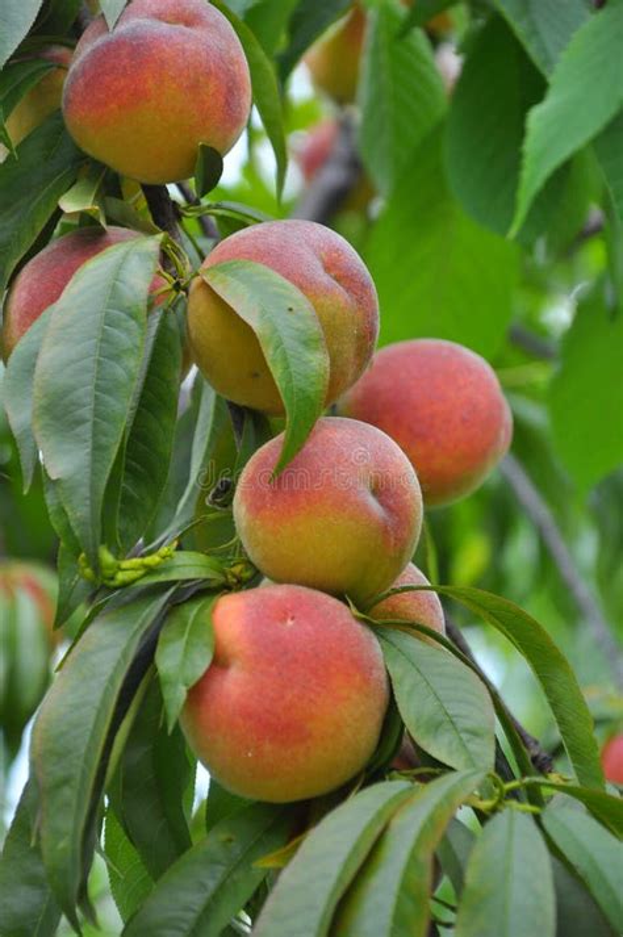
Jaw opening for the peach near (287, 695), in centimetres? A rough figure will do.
Roughly 7 centimetres

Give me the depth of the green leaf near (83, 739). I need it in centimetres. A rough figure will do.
Roughly 74 centimetres

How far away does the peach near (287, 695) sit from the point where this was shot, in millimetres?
Roughly 758 millimetres

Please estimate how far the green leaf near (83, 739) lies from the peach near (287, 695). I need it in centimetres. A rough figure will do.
Roughly 7 centimetres

